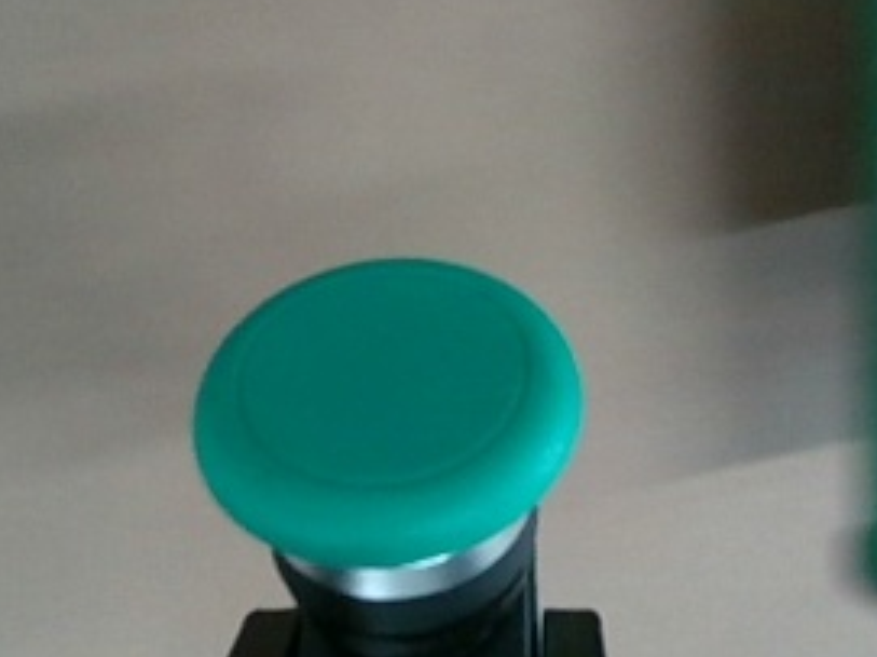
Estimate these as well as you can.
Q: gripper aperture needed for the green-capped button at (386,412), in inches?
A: 1.5 inches
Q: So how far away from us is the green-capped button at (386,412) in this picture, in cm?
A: 12.0 centimetres
